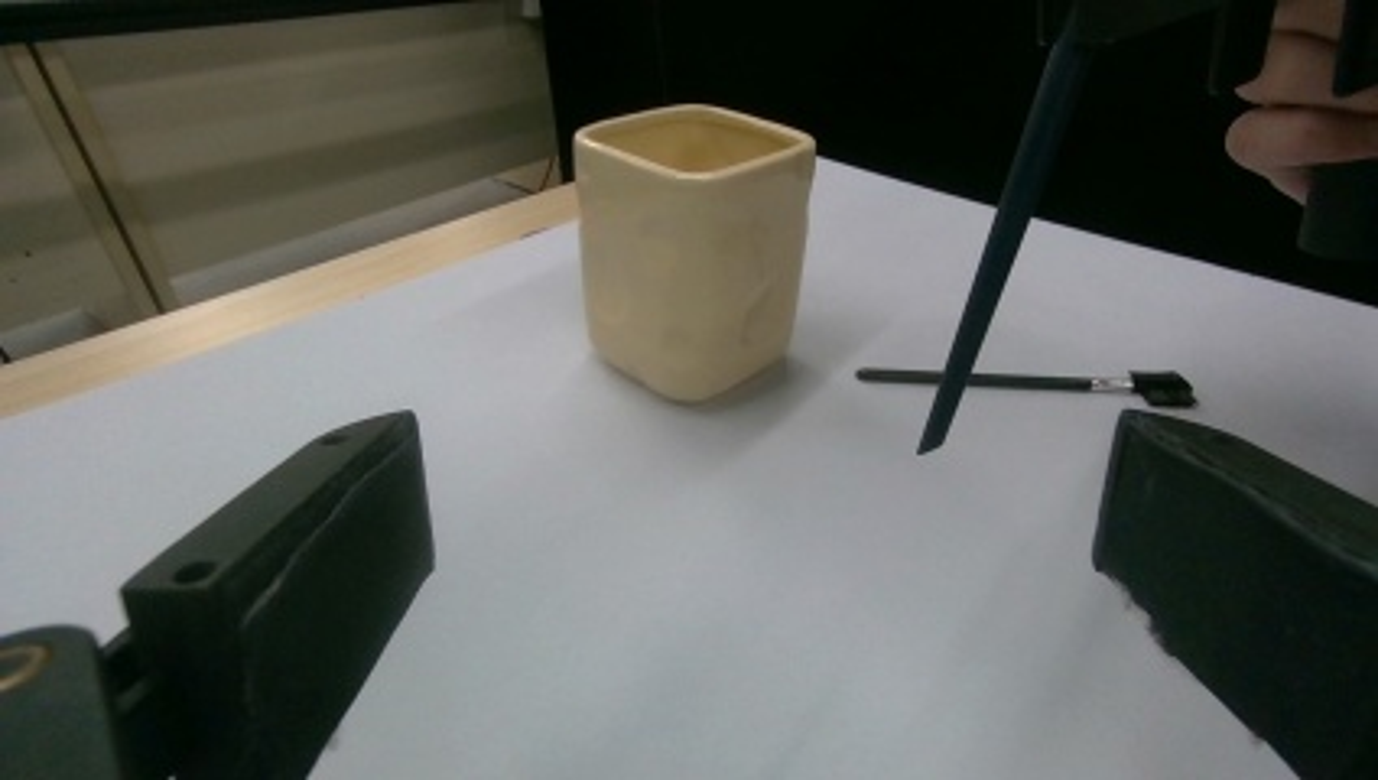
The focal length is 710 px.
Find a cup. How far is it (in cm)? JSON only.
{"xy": [716, 329], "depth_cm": 29.9}
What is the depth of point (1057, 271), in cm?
44.7
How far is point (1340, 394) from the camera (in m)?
0.345
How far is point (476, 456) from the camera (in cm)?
29.5
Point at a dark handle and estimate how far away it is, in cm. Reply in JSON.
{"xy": [1337, 235], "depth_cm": 20.2}
